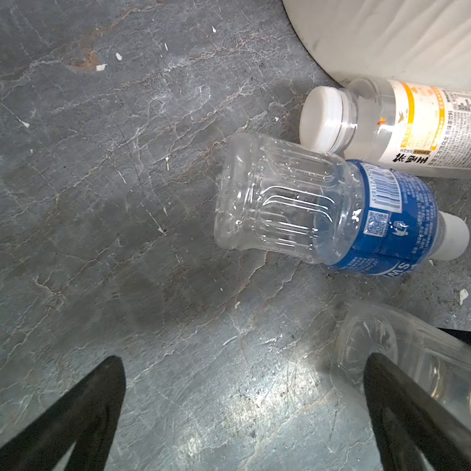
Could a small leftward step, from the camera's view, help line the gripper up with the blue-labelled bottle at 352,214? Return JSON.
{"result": "no"}

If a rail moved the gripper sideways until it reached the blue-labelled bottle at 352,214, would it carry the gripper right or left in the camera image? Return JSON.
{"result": "right"}

